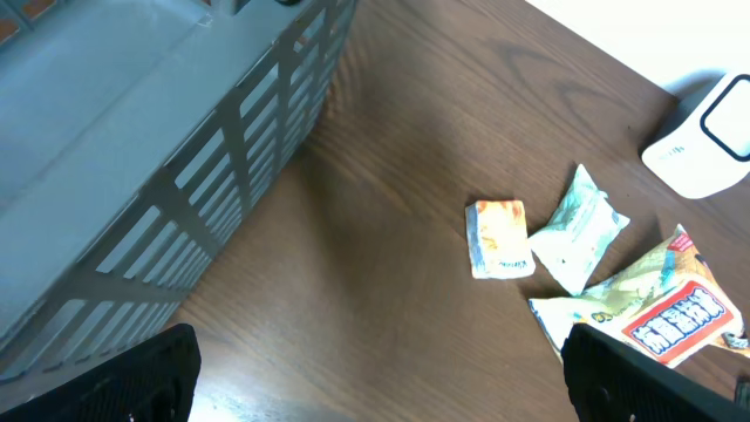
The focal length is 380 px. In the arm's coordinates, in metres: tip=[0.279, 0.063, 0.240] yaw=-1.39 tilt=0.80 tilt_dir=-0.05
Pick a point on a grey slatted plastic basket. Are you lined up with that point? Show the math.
Grey slatted plastic basket: at (121, 217)
Spot straight below the gripper: (306, 339)
Gap right in the picture ≈ -0.060 m
Gap up in the picture ≈ 0.027 m
Picture right, in the arm's axes = (cos(yaw), sin(yaw)) = (cos(-1.39), sin(-1.39)) = (0.180, -0.984)
Picture up, in the arm's axes = (-sin(yaw), cos(yaw)) = (0.984, 0.180)
Move = gap right × picture right + gap up × picture up = -0.060 × (0.180, -0.984) + 0.027 × (0.984, 0.180) = (0.016, 0.064) m
New position = tip + move = (0.279, 0.063) + (0.016, 0.064) = (0.295, 0.127) m
Distance to move = √(0.016² + 0.064²) = 0.066 m
Lined up (within 0.02 m)? 0.066 ≥ 0.02, so no
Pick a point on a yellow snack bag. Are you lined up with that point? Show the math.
Yellow snack bag: at (660, 305)
Spot straight below the gripper: (306, 339)
Gap right in the picture ≈ 0.304 m
Gap up in the picture ≈ 0.031 m
Picture right, in the arm's axes = (cos(yaw), sin(yaw)) = (cos(-1.39), sin(-1.39)) = (0.180, -0.984)
Picture up, in the arm's axes = (-sin(yaw), cos(yaw)) = (0.984, 0.180)
Move = gap right × picture right + gap up × picture up = 0.304 × (0.180, -0.984) + 0.031 × (0.984, 0.180) = (0.085, -0.294) m
New position = tip + move = (0.279, 0.063) + (0.085, -0.294) = (0.364, -0.231) m
Distance to move = √(0.085² + (-0.294)²) = 0.306 m
Lined up (within 0.02 m)? 0.306 ≥ 0.02, so no
